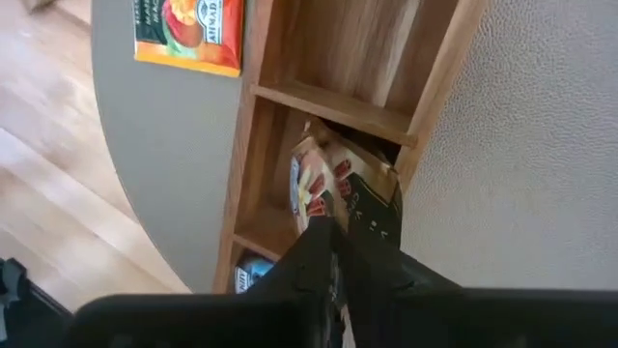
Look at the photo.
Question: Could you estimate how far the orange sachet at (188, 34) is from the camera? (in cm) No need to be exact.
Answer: about 18 centimetres

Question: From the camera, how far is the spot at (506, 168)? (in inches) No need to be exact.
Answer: about 6 inches

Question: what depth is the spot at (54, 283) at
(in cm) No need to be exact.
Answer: about 36 centimetres

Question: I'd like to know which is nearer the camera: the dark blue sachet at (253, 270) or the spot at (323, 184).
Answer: the spot at (323, 184)

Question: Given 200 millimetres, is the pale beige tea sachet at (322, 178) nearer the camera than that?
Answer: yep

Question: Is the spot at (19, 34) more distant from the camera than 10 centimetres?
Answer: yep

